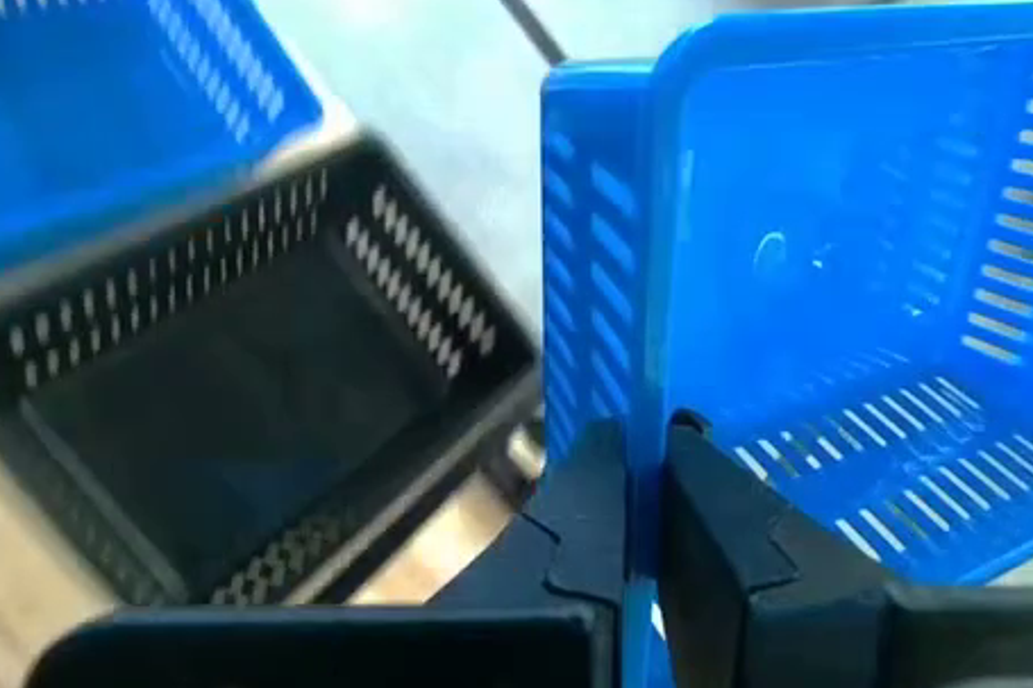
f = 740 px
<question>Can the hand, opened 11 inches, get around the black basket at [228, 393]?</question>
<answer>yep</answer>
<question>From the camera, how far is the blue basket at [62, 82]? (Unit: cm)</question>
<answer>27.8 centimetres</answer>
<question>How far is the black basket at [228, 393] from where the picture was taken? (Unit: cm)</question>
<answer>27.5 centimetres</answer>
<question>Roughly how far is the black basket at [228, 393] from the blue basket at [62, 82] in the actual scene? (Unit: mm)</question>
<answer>135 millimetres</answer>
